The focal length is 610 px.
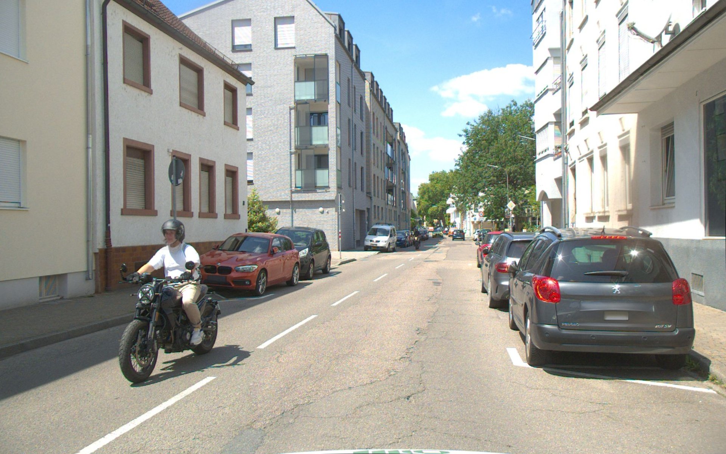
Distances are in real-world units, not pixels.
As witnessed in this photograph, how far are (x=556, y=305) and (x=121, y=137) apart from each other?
12149 millimetres

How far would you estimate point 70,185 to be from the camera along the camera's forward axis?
13261 mm

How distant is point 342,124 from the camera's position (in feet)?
140

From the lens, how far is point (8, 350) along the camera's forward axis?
7860 millimetres

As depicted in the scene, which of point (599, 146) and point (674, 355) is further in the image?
point (599, 146)

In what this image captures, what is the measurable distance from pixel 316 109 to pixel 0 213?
1283 inches

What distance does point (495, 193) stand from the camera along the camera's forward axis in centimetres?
7588

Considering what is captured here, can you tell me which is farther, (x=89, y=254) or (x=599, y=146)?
(x=599, y=146)

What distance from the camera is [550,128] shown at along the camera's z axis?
89.4ft

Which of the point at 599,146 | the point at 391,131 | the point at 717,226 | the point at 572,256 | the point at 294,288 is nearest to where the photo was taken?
the point at 572,256

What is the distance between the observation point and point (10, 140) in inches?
459

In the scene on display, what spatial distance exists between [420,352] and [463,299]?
607 centimetres

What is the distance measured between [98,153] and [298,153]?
93.4 ft

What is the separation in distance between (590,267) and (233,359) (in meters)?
4.02

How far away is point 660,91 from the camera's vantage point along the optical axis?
12566mm

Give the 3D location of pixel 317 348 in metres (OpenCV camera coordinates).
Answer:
(-0.63, 1.44, 7.40)

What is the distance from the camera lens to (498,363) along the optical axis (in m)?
6.65

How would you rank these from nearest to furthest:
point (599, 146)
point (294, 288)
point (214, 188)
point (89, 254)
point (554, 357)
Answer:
point (554, 357)
point (89, 254)
point (294, 288)
point (599, 146)
point (214, 188)

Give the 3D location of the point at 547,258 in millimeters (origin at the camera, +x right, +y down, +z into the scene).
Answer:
(1915, 362, 6541)

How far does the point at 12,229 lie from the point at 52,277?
5.97 feet

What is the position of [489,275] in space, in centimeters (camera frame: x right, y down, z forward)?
(245, 102, 1241)

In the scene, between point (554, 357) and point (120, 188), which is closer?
point (554, 357)

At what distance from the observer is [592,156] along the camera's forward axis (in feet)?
67.1
